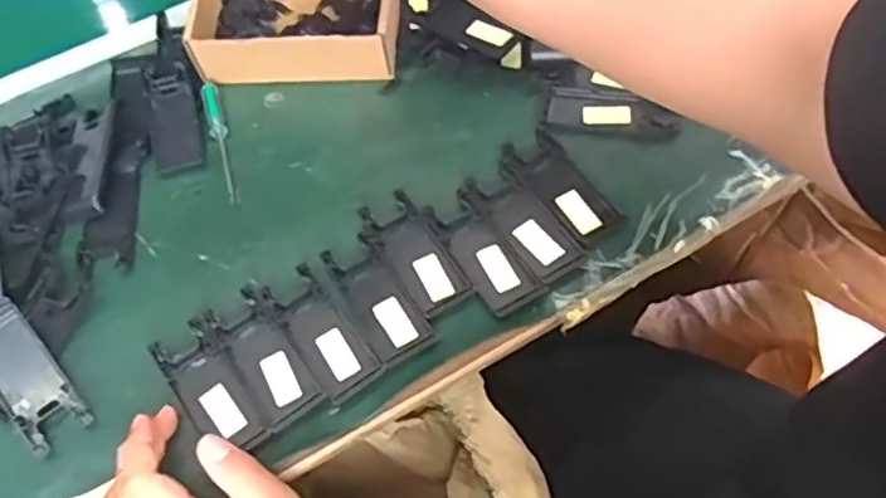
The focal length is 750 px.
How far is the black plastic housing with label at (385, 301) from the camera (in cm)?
50.2
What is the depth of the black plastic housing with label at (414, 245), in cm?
52.2
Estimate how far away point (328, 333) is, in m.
0.49
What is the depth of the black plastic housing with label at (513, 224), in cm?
52.9
